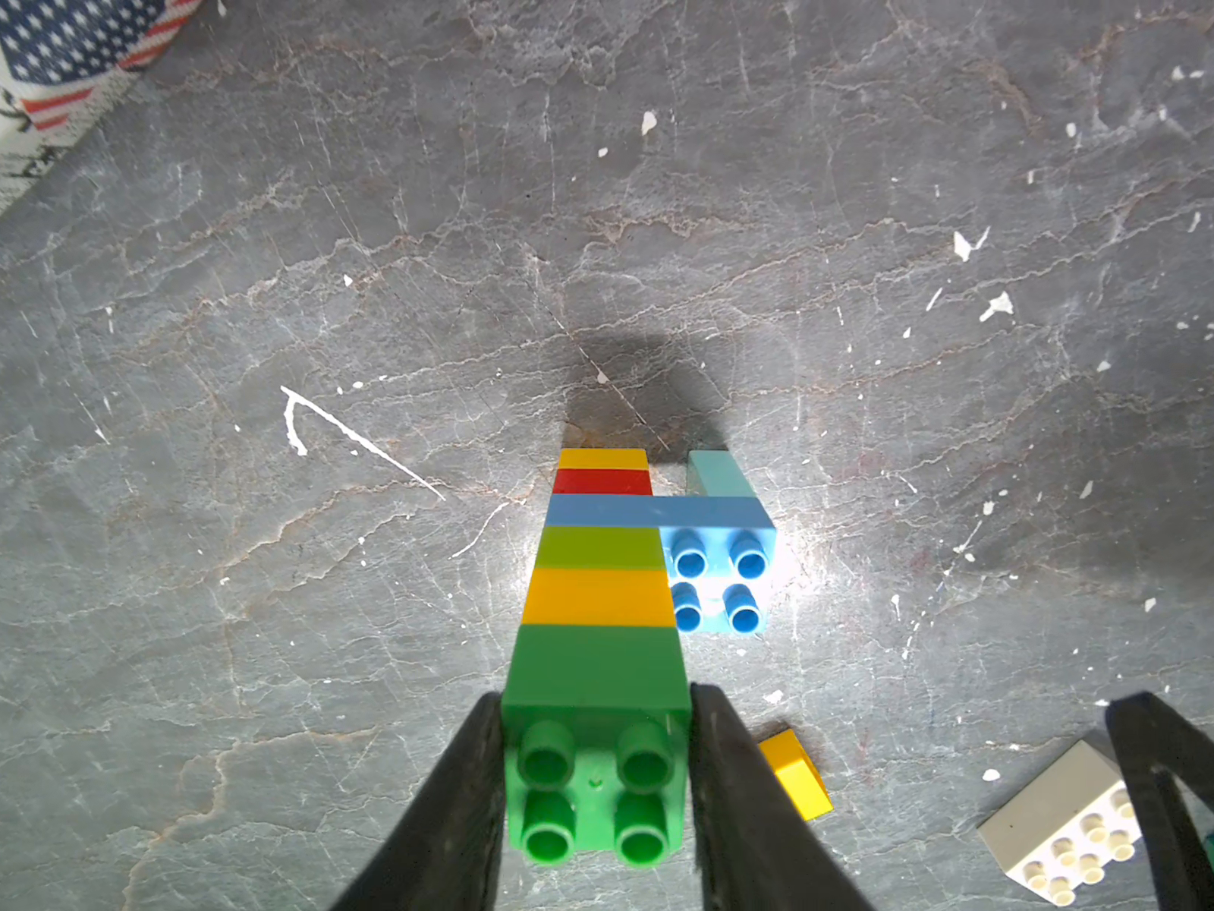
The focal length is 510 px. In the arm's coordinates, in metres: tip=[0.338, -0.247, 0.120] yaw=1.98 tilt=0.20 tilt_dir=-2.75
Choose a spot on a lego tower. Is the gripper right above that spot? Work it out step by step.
Lego tower: at (601, 591)
Spot straight below the gripper: (599, 723)
Gap right in the picture ≈ 0.000 m
Gap up in the picture ≈ 0.016 m
Picture right, in the arm's axes = (cos(yaw), sin(yaw)) = (cos(1.98), sin(1.98)) = (-0.398, 0.917)
Picture up, in the arm's axes = (-sin(yaw), cos(yaw)) = (-0.917, -0.398)
Move = gap right · picture right + gap up · picture up = 0.000 · (-0.398, 0.917) + 0.016 · (-0.917, -0.398) = (-0.015, -0.006) m
New position = tip + move = (0.338, -0.247) + (-0.015, -0.006) = (0.323, -0.253) m
Distance to move = √((-0.015)² + (-0.006)²) = 0.016 m
Lined up (within 0.02 m)? 0.016 < 0.02, so yes
